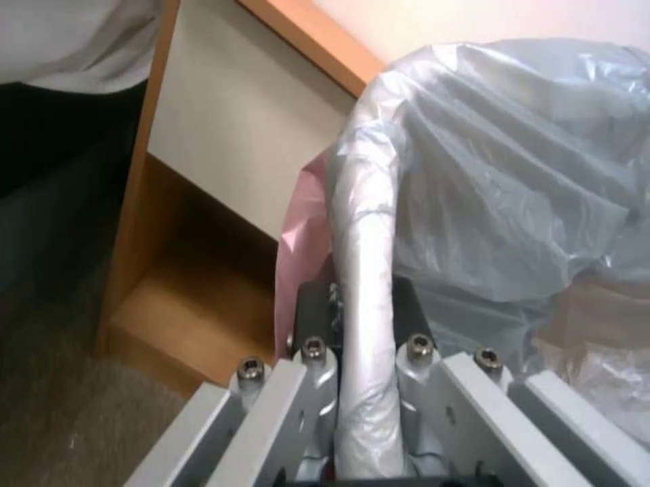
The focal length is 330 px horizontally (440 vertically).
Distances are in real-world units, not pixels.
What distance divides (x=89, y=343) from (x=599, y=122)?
0.601 meters

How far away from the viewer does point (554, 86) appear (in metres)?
0.142

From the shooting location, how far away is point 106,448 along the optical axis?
436 mm

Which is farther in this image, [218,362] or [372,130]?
[218,362]

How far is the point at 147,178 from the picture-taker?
0.390 meters

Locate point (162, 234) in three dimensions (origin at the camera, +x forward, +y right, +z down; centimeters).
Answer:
(53.7, -26.6, -1.9)

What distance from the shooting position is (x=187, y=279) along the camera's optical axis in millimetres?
571

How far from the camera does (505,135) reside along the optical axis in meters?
0.150

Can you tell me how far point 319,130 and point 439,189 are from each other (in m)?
0.194

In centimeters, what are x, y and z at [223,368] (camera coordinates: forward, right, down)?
(50.8, -15.6, 13.8)

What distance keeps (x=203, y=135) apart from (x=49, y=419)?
0.349 meters

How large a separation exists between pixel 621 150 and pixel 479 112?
0.069 meters

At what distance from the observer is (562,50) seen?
0.148 metres

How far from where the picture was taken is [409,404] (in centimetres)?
10.3

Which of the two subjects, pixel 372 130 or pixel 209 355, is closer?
pixel 372 130

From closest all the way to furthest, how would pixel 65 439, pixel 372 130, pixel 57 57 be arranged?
pixel 372 130, pixel 57 57, pixel 65 439

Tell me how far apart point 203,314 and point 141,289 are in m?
0.098

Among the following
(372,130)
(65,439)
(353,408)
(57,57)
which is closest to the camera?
(353,408)

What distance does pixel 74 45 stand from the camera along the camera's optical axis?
0.291 m

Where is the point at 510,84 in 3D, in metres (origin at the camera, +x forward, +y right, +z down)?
(0.144, 0.082, -0.055)

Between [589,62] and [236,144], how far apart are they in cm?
28.8

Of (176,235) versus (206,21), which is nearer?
(206,21)

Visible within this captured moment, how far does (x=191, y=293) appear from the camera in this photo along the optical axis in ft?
1.835
